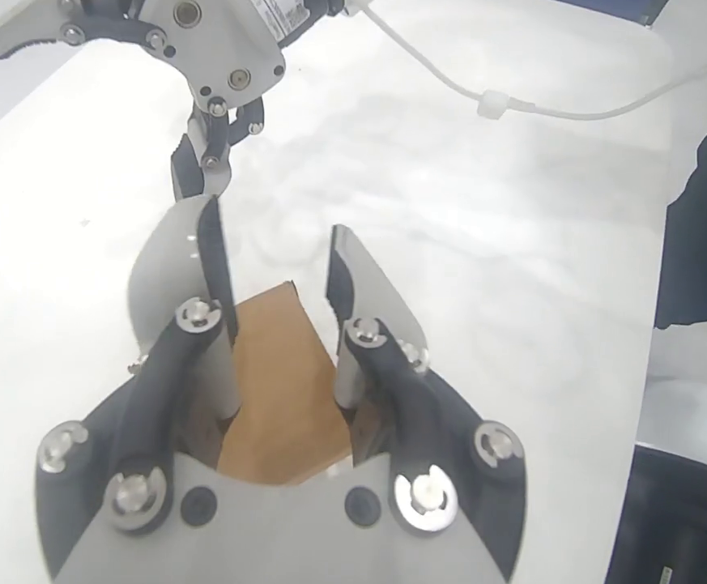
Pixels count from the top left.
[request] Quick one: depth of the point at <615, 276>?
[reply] 30.2 cm
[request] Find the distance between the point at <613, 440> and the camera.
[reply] 26.3 cm
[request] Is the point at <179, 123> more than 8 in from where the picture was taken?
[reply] yes
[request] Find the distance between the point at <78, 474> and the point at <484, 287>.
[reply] 27.1 cm
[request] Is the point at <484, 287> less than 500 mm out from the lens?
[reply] yes
